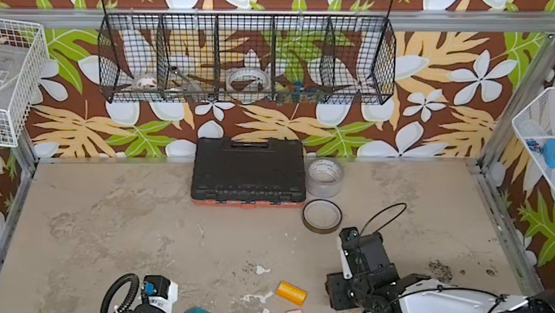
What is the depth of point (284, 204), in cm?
110.7
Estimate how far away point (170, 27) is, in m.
0.95
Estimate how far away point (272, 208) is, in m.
1.11
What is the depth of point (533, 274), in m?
1.08
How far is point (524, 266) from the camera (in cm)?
108.1
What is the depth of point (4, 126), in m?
0.80
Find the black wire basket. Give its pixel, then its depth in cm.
(164, 48), 98.2 cm
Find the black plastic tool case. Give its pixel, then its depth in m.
(225, 173), 1.152 m
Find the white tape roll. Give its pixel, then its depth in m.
(247, 80), 1.008 m
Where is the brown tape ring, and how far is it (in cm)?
(320, 215), 111.4 cm
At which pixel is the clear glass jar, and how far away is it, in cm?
(325, 177), 118.3 cm
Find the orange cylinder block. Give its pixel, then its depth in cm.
(292, 293), 98.0 cm
